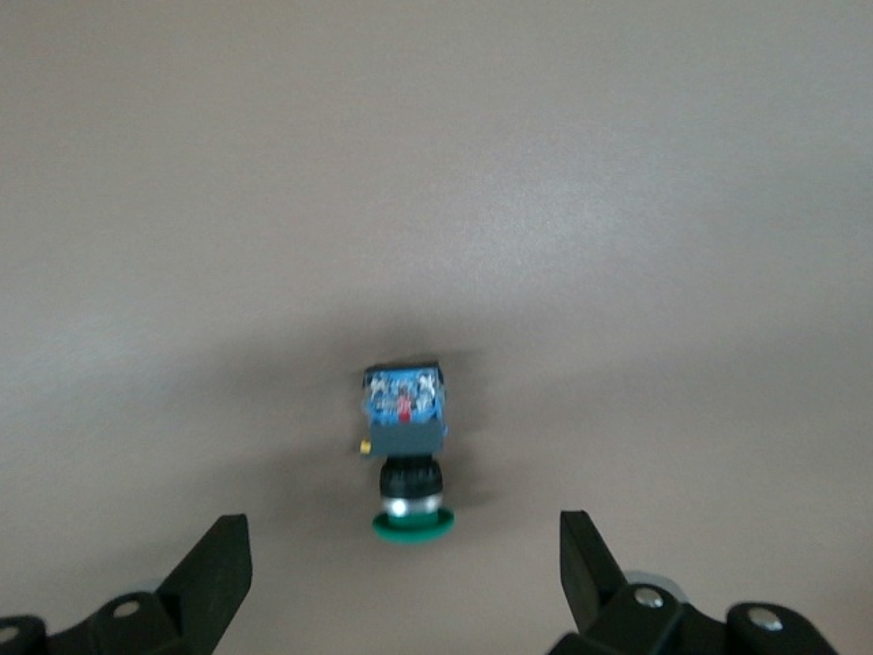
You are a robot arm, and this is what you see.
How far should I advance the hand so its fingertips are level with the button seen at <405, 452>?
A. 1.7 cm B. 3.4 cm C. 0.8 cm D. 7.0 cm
D
